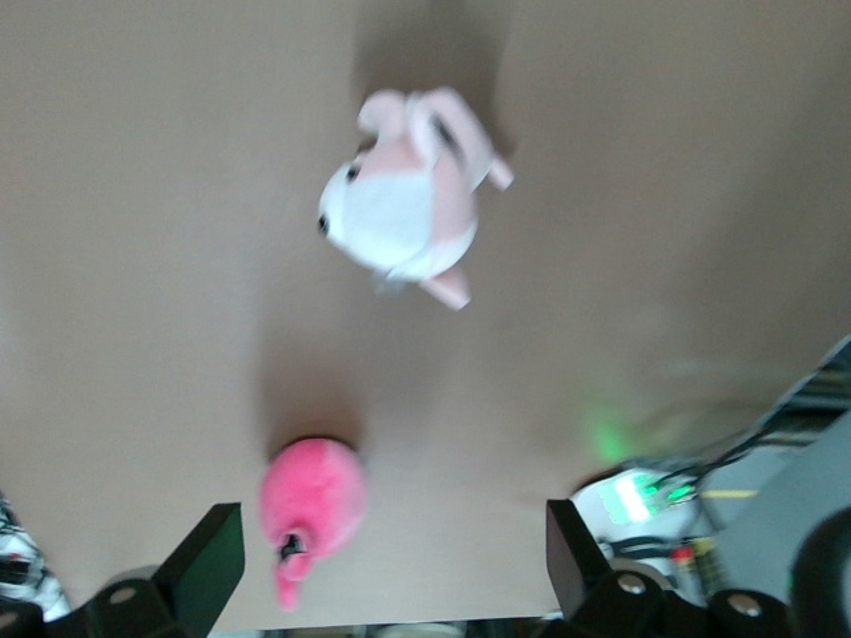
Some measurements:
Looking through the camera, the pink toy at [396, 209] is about 14 in away.
